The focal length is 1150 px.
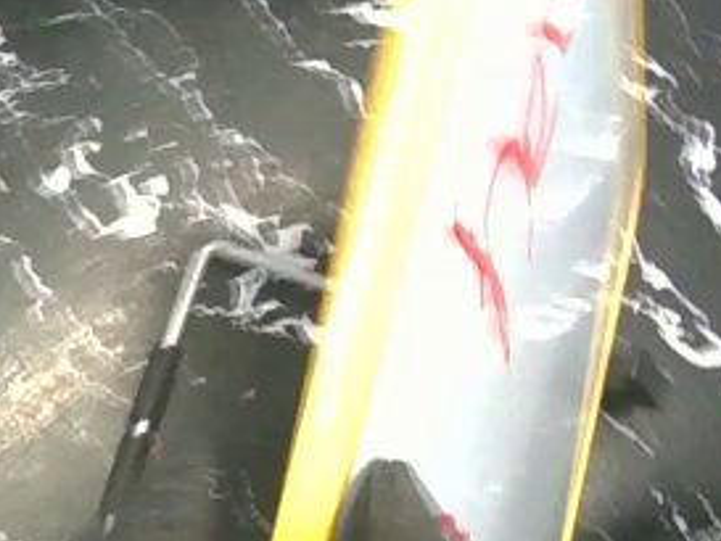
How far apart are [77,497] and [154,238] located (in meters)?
0.092

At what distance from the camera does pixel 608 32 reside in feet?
0.754

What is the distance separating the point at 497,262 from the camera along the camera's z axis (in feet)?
0.576

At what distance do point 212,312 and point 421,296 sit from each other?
26.1 centimetres

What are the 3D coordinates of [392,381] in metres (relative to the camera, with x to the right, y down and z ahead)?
(0.003, 0.013, 0.132)

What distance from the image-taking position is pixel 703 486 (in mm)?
429

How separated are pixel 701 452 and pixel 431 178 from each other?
33.0 cm

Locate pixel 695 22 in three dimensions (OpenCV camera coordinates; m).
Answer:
(0.136, -0.101, 0.482)

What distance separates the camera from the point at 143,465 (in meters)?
0.370

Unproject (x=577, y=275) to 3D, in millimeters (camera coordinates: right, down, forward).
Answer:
(44, 1, 239)

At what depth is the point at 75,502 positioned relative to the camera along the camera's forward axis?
1.189 feet

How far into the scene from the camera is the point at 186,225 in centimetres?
39.7

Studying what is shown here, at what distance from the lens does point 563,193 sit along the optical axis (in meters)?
0.215

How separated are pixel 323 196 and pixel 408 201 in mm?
285

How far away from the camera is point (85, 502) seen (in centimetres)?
36.3

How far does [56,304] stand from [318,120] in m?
0.117

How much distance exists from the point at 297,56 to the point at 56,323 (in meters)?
0.133

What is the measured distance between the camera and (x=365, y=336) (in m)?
0.127
